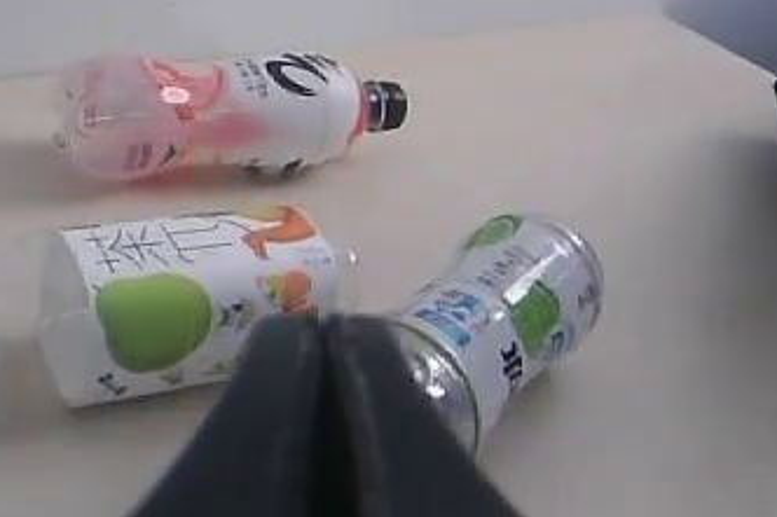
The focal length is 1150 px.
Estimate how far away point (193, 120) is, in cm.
60.8
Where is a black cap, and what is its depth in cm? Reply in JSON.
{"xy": [384, 97], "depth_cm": 68.4}
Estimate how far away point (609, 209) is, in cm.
71.8
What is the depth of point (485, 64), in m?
0.893
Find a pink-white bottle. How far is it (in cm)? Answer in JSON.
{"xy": [141, 115], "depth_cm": 60.1}
